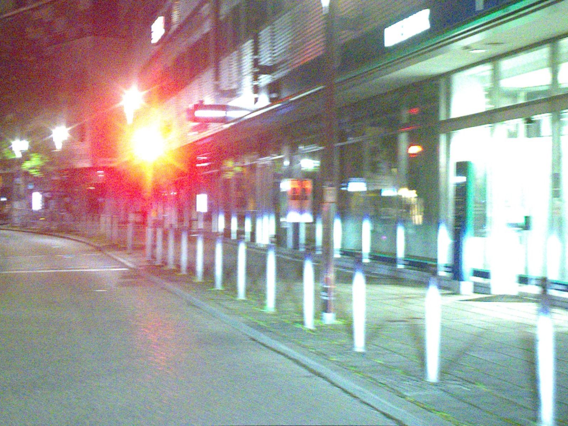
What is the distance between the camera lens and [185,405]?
9.06 meters

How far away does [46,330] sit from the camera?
14369 millimetres

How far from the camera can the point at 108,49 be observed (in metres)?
72.2

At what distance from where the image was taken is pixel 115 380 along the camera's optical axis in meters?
10.3

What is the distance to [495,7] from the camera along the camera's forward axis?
521 inches

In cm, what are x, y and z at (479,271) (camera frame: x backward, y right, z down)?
(-1773, 285, 85)

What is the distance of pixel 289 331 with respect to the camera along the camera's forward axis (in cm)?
1316

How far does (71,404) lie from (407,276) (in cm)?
1366

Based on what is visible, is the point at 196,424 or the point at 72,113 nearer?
the point at 196,424

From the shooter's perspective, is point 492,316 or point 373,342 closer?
point 373,342

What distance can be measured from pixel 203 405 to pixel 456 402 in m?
1.89

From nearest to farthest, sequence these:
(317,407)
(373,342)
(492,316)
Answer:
(317,407), (373,342), (492,316)

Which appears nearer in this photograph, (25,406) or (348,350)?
(25,406)

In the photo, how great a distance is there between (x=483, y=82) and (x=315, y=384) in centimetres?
1175

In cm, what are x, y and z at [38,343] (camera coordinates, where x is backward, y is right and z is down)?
(-1304, -263, 139)

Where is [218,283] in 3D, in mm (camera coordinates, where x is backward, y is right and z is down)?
(-20453, -1103, 1180)

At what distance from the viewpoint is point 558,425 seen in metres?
7.11

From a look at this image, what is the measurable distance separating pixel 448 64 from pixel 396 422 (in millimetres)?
10812

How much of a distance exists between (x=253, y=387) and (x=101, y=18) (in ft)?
220

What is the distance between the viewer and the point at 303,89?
23300mm

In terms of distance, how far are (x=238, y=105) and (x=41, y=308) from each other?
13.9 m

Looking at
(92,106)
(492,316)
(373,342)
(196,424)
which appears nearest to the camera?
(196,424)

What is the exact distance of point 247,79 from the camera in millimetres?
30277
